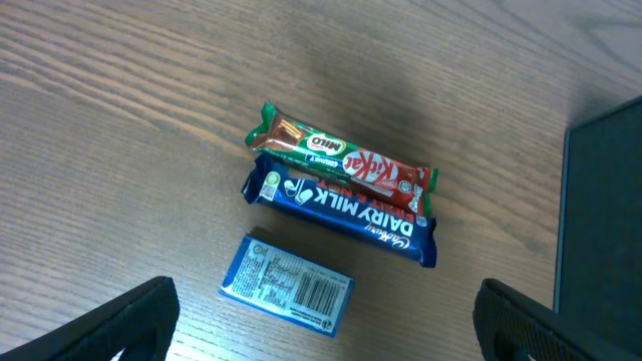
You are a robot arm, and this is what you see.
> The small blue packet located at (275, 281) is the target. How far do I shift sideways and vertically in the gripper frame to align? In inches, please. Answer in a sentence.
Move the gripper 1.1 in to the left and 2.8 in down.
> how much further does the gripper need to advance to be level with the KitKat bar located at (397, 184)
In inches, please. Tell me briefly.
Around 5.4 in forward.
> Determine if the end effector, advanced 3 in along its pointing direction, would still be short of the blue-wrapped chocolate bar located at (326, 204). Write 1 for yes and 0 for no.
1
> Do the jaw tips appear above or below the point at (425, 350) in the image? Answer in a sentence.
In the image, the jaw tips are above the point at (425, 350).
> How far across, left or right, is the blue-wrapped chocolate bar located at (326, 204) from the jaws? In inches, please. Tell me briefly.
Probably 0.1 in to the right.
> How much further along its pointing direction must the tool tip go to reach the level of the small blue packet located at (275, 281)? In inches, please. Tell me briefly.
About 3.2 in, forward only.
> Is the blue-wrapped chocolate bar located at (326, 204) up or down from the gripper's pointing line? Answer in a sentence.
It's down in the gripper's frame.
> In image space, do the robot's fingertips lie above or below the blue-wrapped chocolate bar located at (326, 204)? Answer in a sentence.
In the camera image, the robot's fingertips are below the blue-wrapped chocolate bar located at (326, 204).
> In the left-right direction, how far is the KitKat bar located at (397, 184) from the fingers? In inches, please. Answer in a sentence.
My estimate is 2.1 in to the right.
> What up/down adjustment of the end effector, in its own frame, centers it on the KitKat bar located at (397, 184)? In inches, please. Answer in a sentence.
The up/down offset of the KitKat bar located at (397, 184) from the tool axis, in the tool frame, is 1.3 in down.
